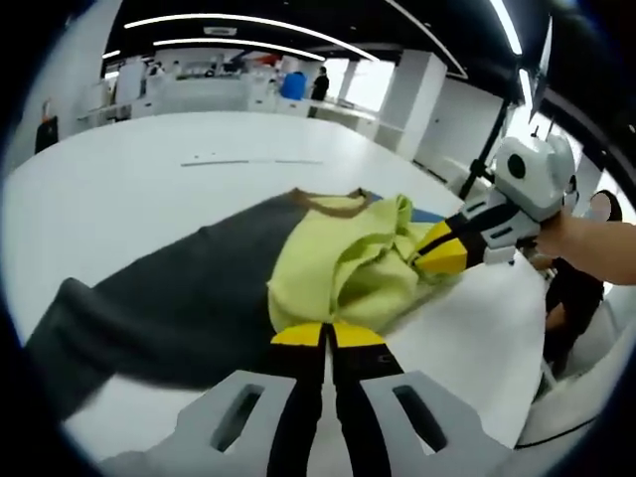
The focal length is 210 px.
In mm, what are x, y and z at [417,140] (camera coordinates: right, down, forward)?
(1916, -1980, 3803)

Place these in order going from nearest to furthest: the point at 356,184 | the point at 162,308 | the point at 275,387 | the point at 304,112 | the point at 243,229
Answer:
the point at 275,387 → the point at 162,308 → the point at 243,229 → the point at 356,184 → the point at 304,112

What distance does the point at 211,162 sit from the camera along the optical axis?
319 millimetres

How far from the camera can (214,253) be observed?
174 mm

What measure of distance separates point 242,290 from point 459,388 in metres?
0.214

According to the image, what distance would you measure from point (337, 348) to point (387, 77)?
5602 millimetres

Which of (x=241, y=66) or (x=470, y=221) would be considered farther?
(x=241, y=66)

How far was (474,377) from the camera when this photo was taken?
135 millimetres

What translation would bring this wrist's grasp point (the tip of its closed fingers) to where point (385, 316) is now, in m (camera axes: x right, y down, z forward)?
(0.047, 0.011, 0.024)

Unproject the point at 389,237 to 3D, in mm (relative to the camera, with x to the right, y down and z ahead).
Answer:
(56, 1, 182)

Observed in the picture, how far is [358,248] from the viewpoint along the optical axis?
16.4cm

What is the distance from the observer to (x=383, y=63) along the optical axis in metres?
3.836

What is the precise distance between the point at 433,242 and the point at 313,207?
0.520 ft

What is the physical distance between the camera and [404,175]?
56.3cm

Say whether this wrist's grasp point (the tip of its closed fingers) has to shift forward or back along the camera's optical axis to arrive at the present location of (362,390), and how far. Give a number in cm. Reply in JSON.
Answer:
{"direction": "back", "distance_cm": 6.9}

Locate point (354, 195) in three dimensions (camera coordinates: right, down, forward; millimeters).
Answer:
(47, -67, 345)

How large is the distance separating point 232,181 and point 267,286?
19.6 centimetres

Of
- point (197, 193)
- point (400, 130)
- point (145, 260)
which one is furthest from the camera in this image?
point (400, 130)

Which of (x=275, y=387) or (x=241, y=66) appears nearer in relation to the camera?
(x=275, y=387)

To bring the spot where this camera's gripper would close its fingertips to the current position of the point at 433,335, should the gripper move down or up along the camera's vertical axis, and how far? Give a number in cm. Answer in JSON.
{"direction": "down", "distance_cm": 4.7}

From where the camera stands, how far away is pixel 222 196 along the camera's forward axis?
25.3cm

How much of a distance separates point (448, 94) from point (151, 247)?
17.568ft

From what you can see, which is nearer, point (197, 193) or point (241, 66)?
point (197, 193)

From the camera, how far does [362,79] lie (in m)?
4.421

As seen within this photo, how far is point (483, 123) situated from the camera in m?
2.952

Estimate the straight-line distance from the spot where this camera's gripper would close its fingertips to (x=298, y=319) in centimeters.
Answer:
1.5

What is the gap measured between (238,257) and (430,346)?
19.7 centimetres
